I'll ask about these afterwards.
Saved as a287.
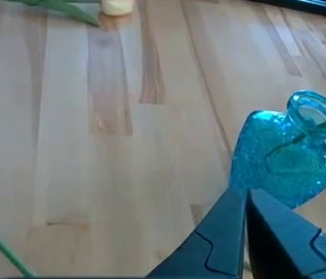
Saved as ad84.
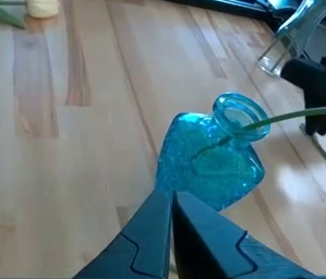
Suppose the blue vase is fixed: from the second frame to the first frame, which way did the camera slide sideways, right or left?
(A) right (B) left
B
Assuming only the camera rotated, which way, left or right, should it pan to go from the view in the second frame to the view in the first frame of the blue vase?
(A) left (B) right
A
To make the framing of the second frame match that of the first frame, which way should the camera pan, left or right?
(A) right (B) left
B
